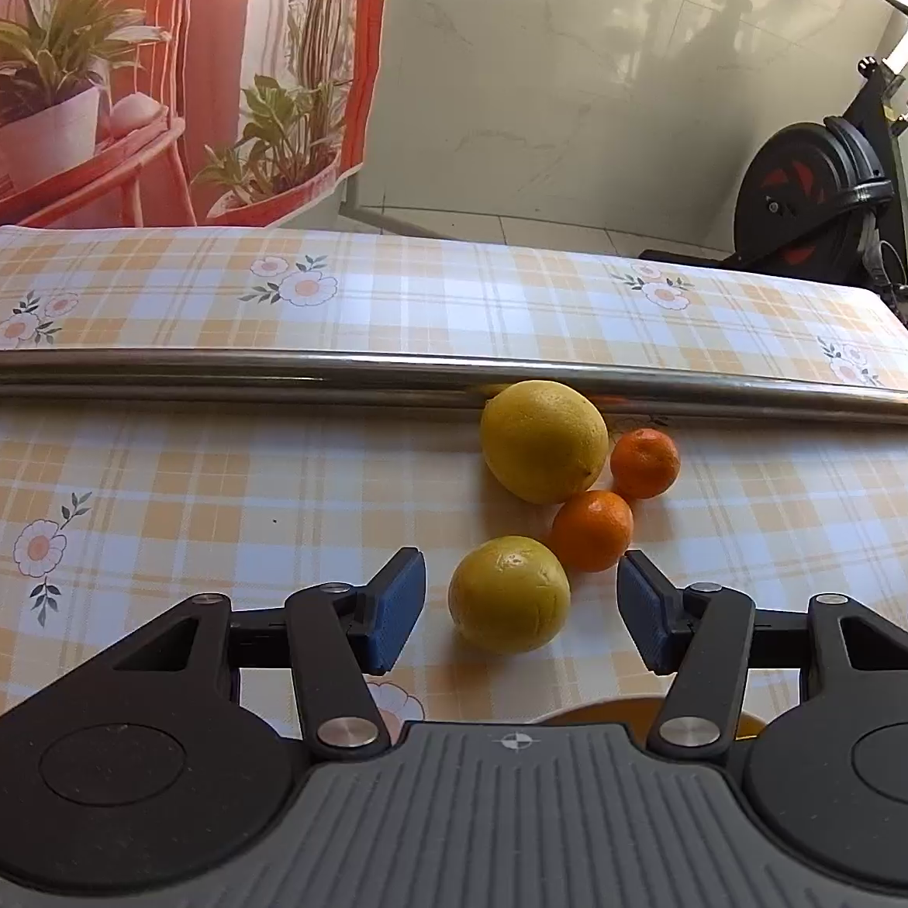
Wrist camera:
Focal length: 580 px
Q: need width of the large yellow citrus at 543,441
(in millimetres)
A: 57 millimetres
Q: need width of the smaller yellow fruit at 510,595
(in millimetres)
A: 46 millimetres
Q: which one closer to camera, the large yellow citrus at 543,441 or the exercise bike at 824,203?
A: The large yellow citrus
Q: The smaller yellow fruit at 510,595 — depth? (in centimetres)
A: 20 centimetres
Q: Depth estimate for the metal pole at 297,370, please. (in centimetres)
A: 27 centimetres
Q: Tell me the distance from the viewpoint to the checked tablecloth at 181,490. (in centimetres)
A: 24 centimetres
